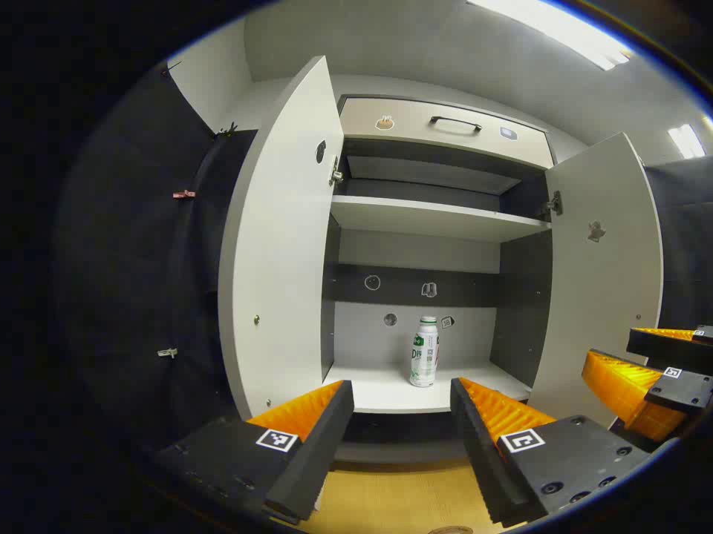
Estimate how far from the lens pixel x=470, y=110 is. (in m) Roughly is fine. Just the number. 0.42
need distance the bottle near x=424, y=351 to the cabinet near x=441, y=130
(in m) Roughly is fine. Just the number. 0.58
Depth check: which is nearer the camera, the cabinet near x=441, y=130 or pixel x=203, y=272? cabinet near x=441, y=130
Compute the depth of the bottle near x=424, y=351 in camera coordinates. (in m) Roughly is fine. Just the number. 0.50
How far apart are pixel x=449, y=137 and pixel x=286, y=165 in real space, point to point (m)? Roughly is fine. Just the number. 0.39
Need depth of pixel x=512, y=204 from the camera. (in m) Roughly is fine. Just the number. 0.57
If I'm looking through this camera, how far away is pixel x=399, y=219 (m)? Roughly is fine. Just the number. 0.54
